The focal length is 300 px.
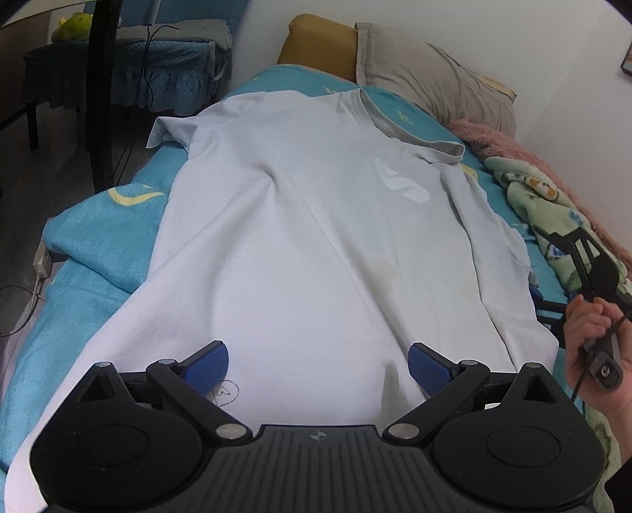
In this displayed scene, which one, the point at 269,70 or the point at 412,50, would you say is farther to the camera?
the point at 412,50

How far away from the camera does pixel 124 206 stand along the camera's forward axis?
7.64 inches

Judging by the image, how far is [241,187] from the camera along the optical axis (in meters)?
0.24

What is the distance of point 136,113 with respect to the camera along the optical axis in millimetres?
709

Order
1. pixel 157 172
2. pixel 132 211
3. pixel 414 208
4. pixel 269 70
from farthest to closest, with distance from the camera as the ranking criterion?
1. pixel 269 70
2. pixel 414 208
3. pixel 157 172
4. pixel 132 211

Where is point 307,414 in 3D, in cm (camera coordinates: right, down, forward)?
(-0.7, 7.5, 14.6)

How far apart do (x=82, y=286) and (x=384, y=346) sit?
21.5 cm

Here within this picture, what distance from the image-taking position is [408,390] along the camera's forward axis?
6.82 inches

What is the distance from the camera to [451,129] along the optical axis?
834 millimetres

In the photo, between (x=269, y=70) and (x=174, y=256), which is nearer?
(x=174, y=256)

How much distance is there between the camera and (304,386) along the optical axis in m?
0.16

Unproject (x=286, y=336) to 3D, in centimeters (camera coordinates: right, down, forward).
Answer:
(-2.1, 3.6, 17.3)

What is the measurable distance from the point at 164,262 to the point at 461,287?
0.25 m

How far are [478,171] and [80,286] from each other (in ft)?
2.76

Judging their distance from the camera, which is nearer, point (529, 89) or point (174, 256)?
point (174, 256)

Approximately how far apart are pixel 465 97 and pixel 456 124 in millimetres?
119

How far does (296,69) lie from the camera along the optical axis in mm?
646

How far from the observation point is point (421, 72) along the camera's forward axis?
2.414 ft

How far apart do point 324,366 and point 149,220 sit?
16.2 cm

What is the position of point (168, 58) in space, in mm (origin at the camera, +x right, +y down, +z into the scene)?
(-414, -588, 551)

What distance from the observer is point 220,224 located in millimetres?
186

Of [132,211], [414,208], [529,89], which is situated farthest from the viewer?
[529,89]

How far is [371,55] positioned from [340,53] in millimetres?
106
